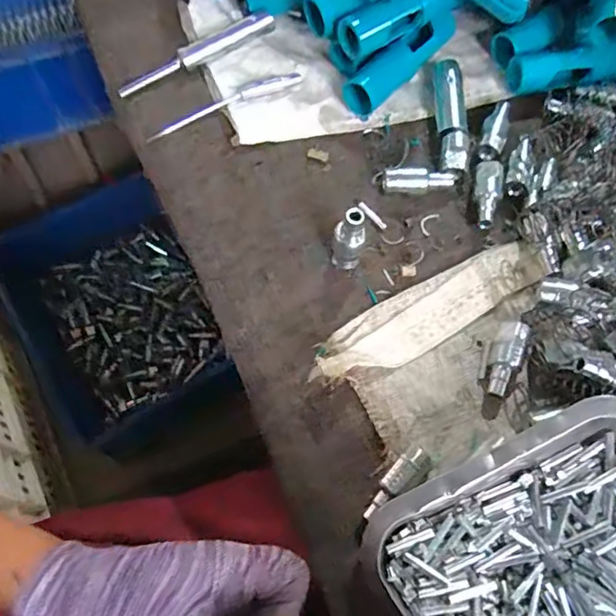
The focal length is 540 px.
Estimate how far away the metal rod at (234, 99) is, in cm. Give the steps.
Endpoints: (150, 137), (302, 79)
Real span ≈ 12.9 cm
Apparent span = √((302 - 150)² + (137 - 79)²) = 163 px
Distance = focal length · real span / apparent span = 540 · 12.9 / 163 = 42.7 cm
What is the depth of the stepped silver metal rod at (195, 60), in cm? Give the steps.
Endpoints: (117, 92), (273, 17)
Real span ≈ 13.9 cm
Apparent span = √((273 - 117)² + (92 - 17)²) = 173 px
Distance = focal length · real span / apparent span = 540 · 13.9 / 173 = 43.4 cm
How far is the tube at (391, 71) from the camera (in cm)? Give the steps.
Endpoints: (347, 107), (452, 14)
Real span ≈ 11.3 cm
Apparent span = √((452 - 347)² + (107 - 14)²) = 140 px
Distance = focal length · real span / apparent span = 540 · 11.3 / 140 = 43.6 cm
